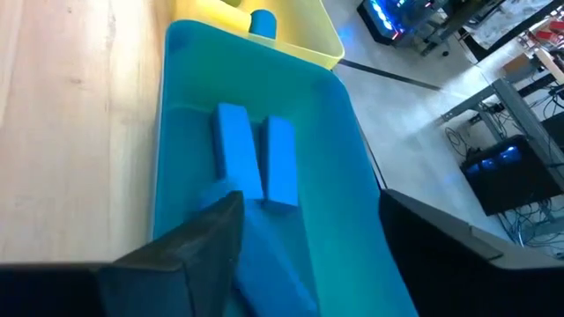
Question: Estimate the left/right move needed to align the gripper with the blue cylinder. Roughly is fine. Use a full sentence.
Answer: Seen from the wrist camera, the blue cylinder is offset from the fingertips by 28 millimetres to the left.

Question: In the picture from the camera on the wrist, what's the up/down difference between the blue cylinder and the gripper's direction line? Roughly is fine. Use a full sentence.
Answer: The tool-frame vertical offset from the gripper line to the blue cylinder comes out to 80 millimetres up.

Question: By how much should the gripper move forward to bring its tips level with the blue cylinder? Roughly is fine. Use a full sentence.
Answer: Depth-wise, along the approach, the blue cylinder lies in front of the fingers by 196 millimetres.

